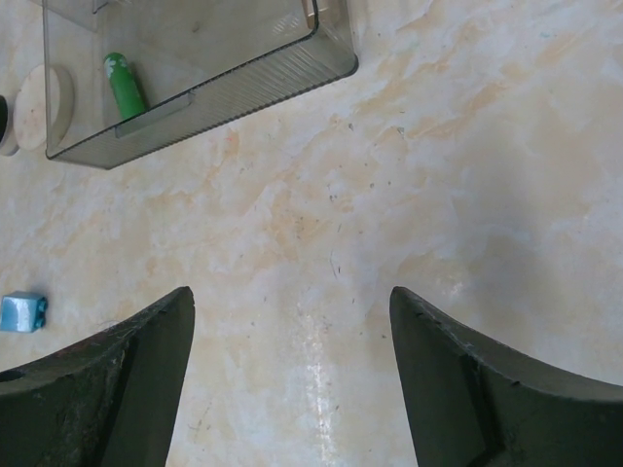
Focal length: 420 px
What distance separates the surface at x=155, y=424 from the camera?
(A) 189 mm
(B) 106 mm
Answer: B
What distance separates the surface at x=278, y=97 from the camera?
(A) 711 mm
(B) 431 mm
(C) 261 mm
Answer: C
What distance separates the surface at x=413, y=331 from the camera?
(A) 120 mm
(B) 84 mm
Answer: A
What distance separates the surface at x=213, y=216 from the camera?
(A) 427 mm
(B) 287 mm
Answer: B
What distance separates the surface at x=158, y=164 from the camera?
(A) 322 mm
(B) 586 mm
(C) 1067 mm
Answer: A
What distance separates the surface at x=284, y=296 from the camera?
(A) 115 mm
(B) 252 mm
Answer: B
